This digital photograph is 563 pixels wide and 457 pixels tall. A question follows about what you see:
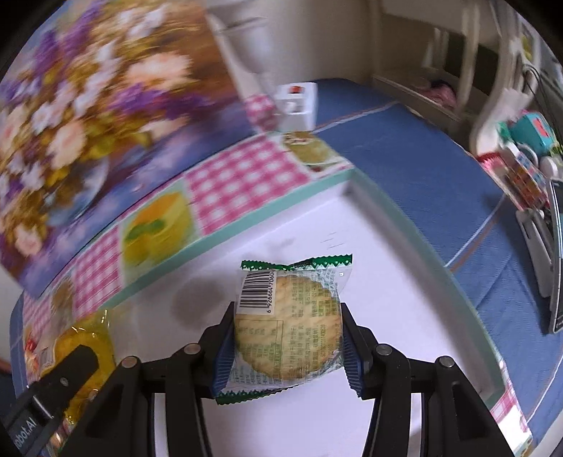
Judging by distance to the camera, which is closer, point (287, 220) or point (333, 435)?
point (333, 435)

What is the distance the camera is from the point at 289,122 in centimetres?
27.3

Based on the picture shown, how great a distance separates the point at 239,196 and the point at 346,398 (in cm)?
21.1

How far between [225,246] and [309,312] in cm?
11.6

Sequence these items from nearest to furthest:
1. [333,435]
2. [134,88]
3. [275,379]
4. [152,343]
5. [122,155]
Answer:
[275,379] → [333,435] → [152,343] → [134,88] → [122,155]

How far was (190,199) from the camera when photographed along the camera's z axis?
0.248 m

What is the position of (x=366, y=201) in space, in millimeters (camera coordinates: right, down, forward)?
(76, -25, 186)

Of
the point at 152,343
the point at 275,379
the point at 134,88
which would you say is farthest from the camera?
the point at 134,88

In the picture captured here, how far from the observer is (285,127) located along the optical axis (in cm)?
28.0

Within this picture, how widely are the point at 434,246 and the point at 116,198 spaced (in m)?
0.392

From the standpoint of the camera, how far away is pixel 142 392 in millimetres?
49

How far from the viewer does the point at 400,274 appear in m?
0.155

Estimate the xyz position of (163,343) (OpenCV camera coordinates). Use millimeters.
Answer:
(-107, 100, 158)

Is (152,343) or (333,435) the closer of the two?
(333,435)

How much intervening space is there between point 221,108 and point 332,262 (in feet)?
0.826

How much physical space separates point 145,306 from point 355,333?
196 mm

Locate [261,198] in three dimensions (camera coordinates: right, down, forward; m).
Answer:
(-0.021, -0.031, 0.224)

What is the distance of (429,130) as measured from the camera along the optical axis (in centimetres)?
24.8

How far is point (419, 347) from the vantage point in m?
0.121

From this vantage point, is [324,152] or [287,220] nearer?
[287,220]

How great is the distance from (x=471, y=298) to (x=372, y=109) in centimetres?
29.5

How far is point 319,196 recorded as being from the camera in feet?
0.643

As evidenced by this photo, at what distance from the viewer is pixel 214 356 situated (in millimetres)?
70
